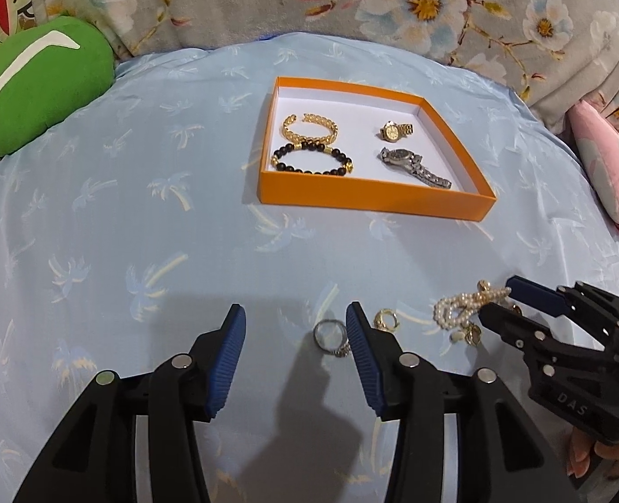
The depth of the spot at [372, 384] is 78 millimeters.
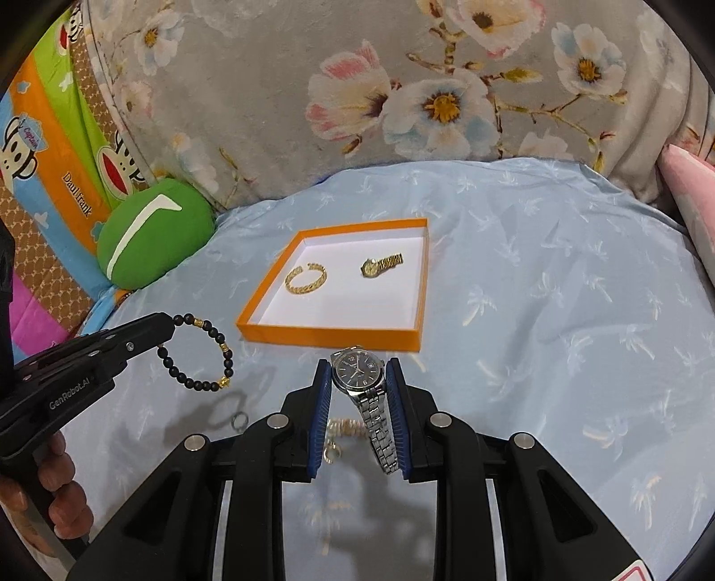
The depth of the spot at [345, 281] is 358 millimeters.
